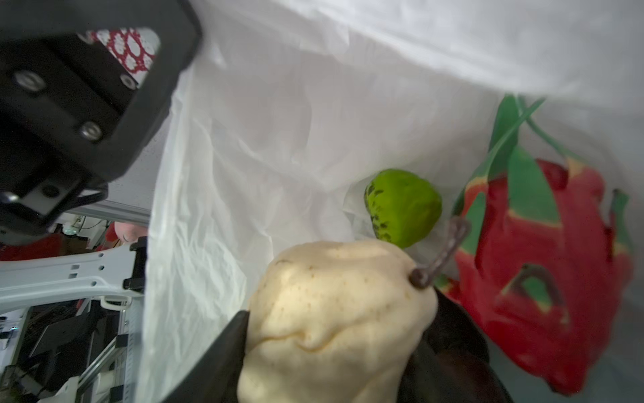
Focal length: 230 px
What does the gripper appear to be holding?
A pale yellow, fruit-like object.
Who's farther from the camera here, the spot at (527, 300) or the pale yellow toy pear seen at (331, 279)?
The spot at (527, 300) is the more distant one.
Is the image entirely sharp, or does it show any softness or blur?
The image is somewhat soft, with visible blur in several areas.
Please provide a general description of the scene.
The view looks into a white, crinkled plastic-like lining that contains several fruit-like objects. A pale yellow one with a brown stem is in the foreground, with a small green one and a red one with green leaf-like scales behind it. Dark mechanical parts and a pale metallic frame are visible on the left, outside the lining.
